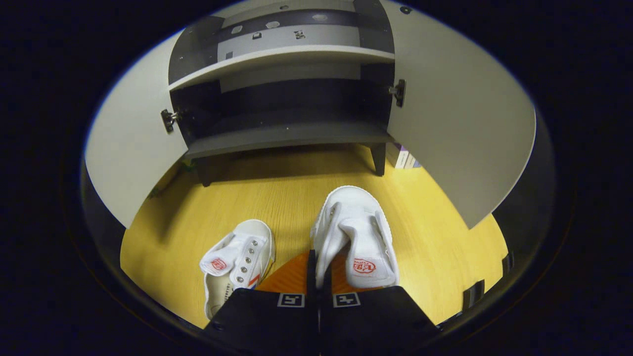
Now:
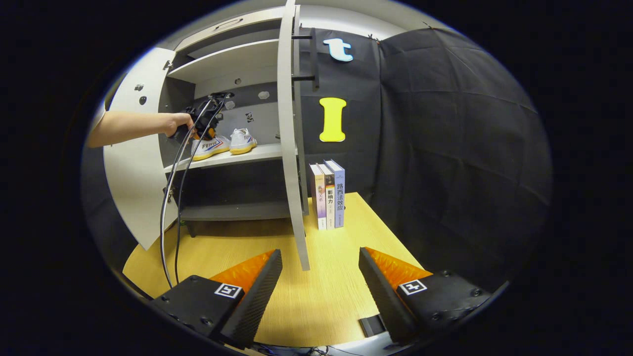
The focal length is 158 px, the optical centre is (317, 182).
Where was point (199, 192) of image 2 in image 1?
[216, 118]
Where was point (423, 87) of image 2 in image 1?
out of view
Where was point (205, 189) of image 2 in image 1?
[225, 117]
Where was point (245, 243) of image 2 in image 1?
[295, 185]
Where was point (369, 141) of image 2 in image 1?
hidden
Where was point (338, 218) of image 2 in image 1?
hidden
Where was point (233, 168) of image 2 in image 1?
[268, 88]
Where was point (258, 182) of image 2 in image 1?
[303, 105]
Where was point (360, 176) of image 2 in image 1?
hidden
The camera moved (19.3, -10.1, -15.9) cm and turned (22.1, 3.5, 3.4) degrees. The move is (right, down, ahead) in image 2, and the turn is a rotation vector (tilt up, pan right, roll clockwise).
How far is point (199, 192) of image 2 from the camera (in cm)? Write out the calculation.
In image 1: (216, 118)
Lens distortion: too large to triangulate
Depth ≈ 61.2 cm
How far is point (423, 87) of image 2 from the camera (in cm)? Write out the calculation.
In image 1: out of view, so can't triangulate
Depth ≈ 52.3 cm
